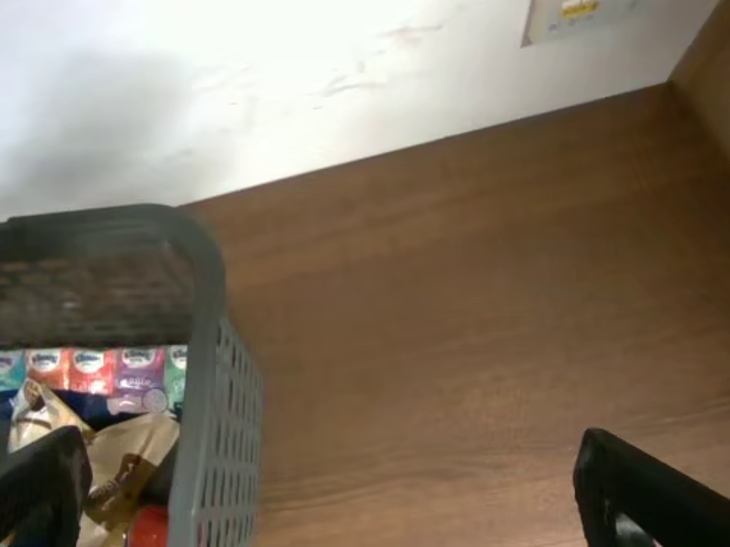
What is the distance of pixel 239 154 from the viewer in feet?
2.064

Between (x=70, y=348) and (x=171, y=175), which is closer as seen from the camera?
(x=70, y=348)

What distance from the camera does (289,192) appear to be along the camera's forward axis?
0.679 meters

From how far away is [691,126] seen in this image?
0.664 metres

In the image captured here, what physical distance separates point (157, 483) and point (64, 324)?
0.190 metres

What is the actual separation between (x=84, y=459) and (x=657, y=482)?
98 mm

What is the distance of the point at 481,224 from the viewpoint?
24.88 inches

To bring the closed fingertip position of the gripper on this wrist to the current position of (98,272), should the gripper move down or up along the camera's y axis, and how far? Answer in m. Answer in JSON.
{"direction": "up", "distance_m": 0.035}

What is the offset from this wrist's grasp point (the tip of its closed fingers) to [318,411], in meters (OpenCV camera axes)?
(-0.047, 0.120, 0.459)

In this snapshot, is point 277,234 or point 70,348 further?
point 277,234

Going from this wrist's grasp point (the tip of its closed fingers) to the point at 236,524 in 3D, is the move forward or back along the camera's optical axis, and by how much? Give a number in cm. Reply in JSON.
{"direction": "forward", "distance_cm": 31.0}

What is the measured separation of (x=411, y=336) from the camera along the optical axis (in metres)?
0.579

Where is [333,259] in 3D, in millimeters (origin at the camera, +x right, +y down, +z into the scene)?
(-41, -18, 630)

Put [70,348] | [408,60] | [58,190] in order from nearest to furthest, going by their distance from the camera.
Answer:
[70,348] → [408,60] → [58,190]

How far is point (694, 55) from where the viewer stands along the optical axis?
0.649 meters

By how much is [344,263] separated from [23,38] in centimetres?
40.2

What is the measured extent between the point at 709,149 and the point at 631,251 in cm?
18.5

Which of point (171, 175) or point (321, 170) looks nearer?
point (171, 175)

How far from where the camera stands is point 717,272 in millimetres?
579

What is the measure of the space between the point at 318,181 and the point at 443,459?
388 mm

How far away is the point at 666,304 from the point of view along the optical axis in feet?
1.868

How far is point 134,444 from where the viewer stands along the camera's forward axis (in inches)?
18.71

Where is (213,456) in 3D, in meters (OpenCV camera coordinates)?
(-0.104, 0.125, 0.330)

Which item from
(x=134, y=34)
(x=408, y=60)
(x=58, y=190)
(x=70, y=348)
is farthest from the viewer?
(x=58, y=190)

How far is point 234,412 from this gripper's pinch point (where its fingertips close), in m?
0.332

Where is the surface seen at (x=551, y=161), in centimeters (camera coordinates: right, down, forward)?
(24.2, -14.6, 66.0)

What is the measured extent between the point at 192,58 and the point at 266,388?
366mm
